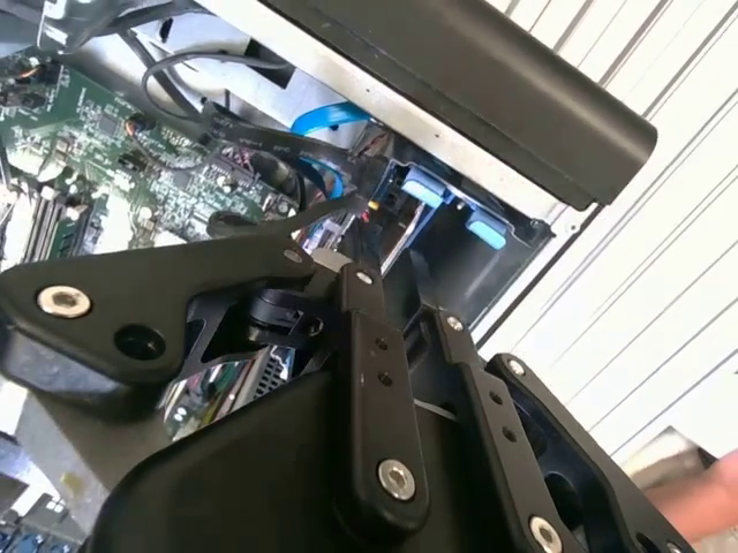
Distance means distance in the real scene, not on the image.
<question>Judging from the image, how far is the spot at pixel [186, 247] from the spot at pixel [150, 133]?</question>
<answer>26.2 centimetres.</answer>
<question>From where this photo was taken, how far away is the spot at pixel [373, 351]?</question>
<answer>9.1 centimetres.</answer>
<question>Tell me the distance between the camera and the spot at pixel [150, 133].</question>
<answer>31.4 centimetres.</answer>
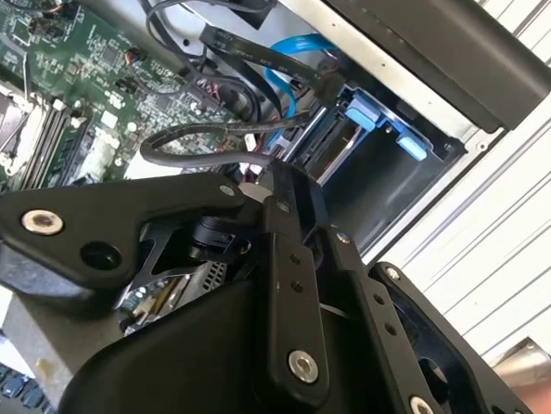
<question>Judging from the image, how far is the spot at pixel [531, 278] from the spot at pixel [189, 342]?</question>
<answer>43.0 centimetres.</answer>
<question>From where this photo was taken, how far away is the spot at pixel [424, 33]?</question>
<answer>15.3 centimetres.</answer>
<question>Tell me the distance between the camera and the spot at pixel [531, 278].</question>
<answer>38.4 centimetres.</answer>
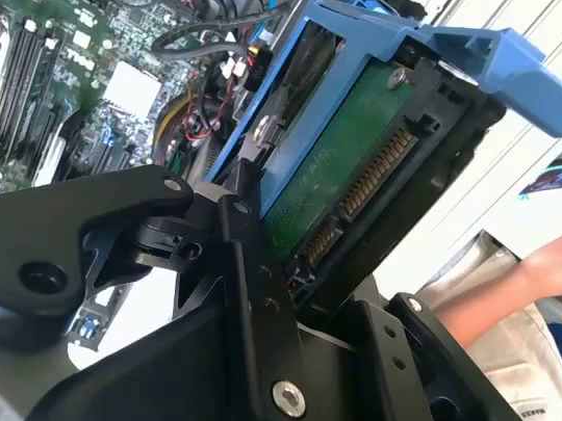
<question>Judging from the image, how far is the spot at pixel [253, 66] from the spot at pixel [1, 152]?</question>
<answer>35.2 centimetres.</answer>
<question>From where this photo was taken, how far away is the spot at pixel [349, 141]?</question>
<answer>10.7 centimetres.</answer>
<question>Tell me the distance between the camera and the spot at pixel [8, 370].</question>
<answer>6.0 centimetres.</answer>
